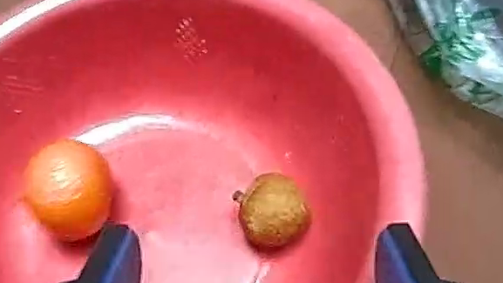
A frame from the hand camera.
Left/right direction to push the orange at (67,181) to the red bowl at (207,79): right.
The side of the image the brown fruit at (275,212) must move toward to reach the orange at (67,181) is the left.
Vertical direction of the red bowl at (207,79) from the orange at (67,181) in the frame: up
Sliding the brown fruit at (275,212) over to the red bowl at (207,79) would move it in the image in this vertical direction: up.
